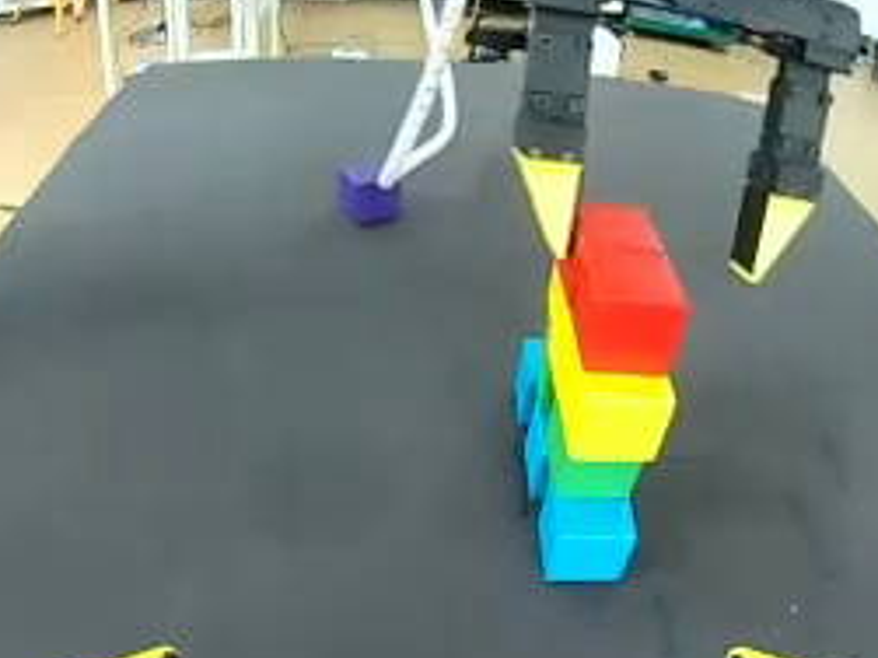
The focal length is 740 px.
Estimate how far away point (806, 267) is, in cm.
48.8
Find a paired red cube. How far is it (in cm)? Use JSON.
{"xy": [624, 295], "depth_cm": 22.6}
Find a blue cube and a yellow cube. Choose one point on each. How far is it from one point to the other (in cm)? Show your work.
Blue cube: at (585, 533), depth ≈ 26.9 cm
Yellow cube: at (617, 418), depth ≈ 24.0 cm
Offset in the image plane ≈ 4.4 cm
Depth offset = 26.9 − 24.0 = 2.9 cm
Straight-line distance = √(offset in the image plane² + depth offset²) = √(4.4² + 2.9²) = 5.3 cm
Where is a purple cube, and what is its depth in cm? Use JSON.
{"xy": [369, 201], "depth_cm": 45.0}
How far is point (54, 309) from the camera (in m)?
0.371
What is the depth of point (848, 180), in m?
2.550
